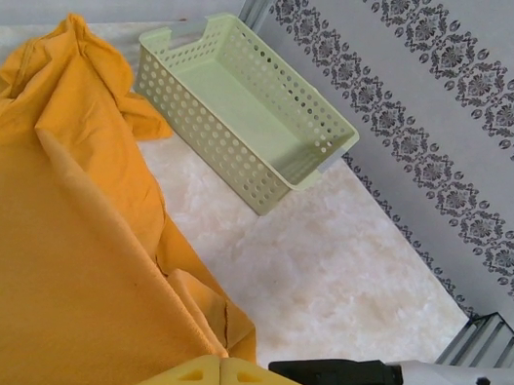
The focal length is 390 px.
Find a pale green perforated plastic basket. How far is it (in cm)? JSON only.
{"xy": [264, 129], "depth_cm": 63.5}
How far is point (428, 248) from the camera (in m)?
0.691
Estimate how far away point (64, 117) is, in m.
0.442
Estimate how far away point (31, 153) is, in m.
0.417
